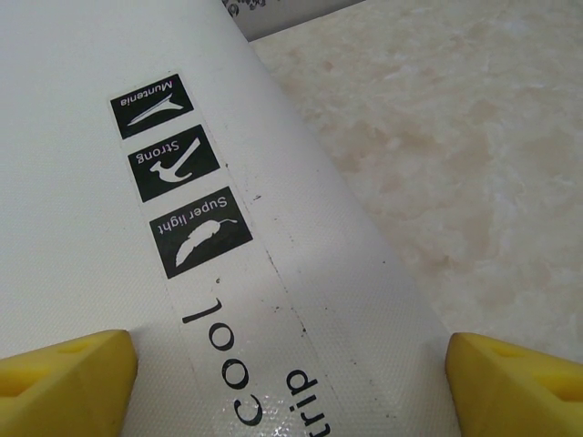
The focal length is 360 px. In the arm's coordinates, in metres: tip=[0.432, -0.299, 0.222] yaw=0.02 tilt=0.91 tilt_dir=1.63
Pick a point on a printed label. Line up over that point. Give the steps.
Printed label: at (203, 229)
Going straight down, the gripper lands at: (288, 352)
Offset right in the image ≈ -0.024 m
Offset up in the image ≈ 0.032 m
Image right, in the arm's axes = (cos(yaw), sin(yaw)) = (cos(0.02), sin(0.02)) = (1.000, 0.020)
Image up, in the arm's axes = (-sin(yaw), cos(yaw)) = (-0.020, 1.000)
Move = offset right * image right + offset up * image up = -0.024 * (1.000, 0.020) + 0.032 * (-0.020, 1.000) = (-0.025, 0.032) m
Goal = tip + move = (0.432, -0.299) + (-0.025, 0.032) = (0.407, -0.267) m
Length of the move = sqrt((-0.025)^2 + 0.032^2) = 0.041 m
Lined up before the move (within 0.02 m)? 0.041 >= 0.02, so no
